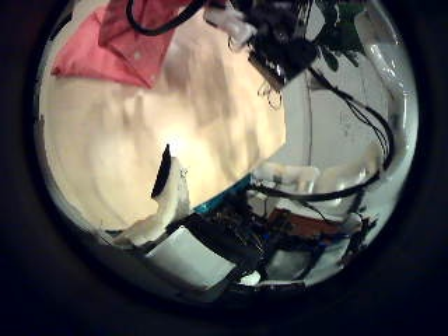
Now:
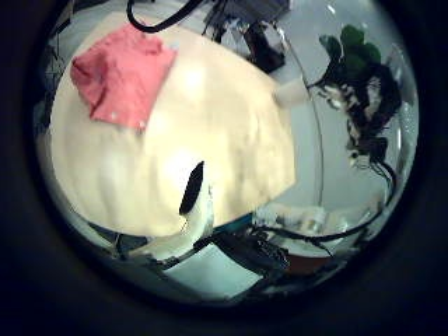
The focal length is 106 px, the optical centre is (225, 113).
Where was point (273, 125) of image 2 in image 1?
[264, 86]
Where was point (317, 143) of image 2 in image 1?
[305, 105]
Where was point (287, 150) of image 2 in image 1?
[278, 111]
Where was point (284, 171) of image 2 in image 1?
[276, 132]
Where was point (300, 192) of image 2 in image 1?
[289, 152]
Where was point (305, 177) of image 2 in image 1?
[294, 137]
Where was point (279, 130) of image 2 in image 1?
[270, 91]
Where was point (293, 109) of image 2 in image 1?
hidden
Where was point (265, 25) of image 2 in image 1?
out of view
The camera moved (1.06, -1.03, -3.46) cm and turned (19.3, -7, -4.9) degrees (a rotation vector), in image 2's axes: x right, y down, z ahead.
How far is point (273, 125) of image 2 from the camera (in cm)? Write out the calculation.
Match in image 1: (264, 86)
Lens distortion: small
Without the rotation = (264, 86) rotated by (-19.3, 7, 4.9) degrees = (279, 126)
Shift in x = 279 − 273 = 6 px, too small to triangulate
Depth by eye ≈ 57.0 cm
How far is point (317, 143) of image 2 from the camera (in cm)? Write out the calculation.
Match in image 1: (305, 105)
Lens distortion: too large to triangulate
Depth by eye ≈ 83.1 cm
